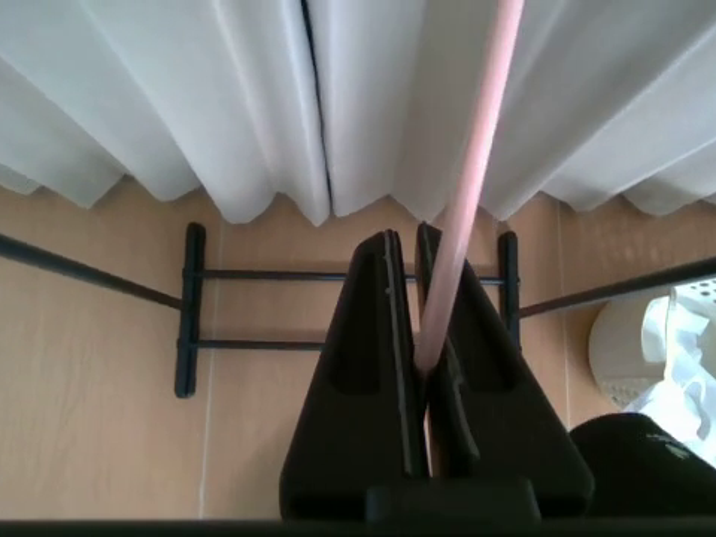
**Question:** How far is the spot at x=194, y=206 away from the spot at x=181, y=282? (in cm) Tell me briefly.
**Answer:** Just about 19.5 centimeters.

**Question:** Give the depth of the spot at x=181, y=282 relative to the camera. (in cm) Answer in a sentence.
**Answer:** It's about 120.8 centimeters away.

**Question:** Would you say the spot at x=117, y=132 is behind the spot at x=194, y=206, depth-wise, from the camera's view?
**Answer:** No

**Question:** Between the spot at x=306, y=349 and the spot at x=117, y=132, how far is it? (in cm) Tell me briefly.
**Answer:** 60.5 centimeters

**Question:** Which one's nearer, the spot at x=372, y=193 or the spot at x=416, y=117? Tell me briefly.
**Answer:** the spot at x=416, y=117

